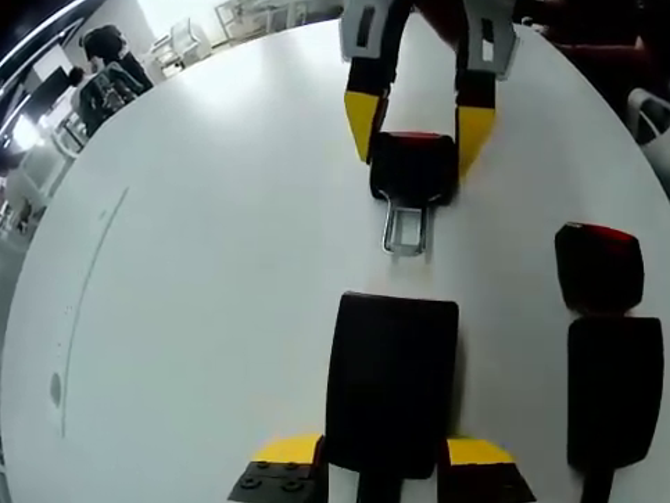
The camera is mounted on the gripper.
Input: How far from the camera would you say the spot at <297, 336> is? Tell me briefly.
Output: I'd say 14.4cm.
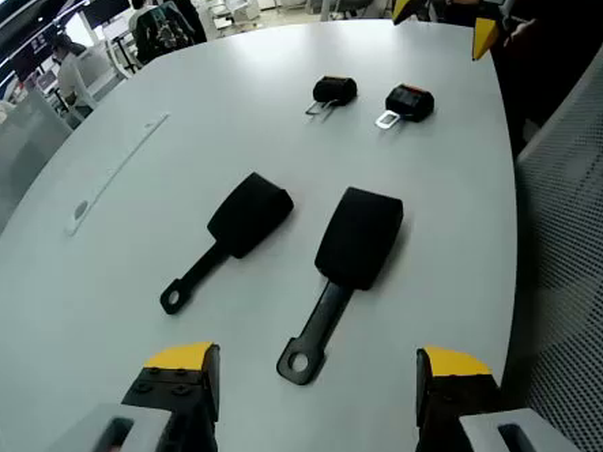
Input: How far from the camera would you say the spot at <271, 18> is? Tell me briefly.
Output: I'd say 310.5cm.
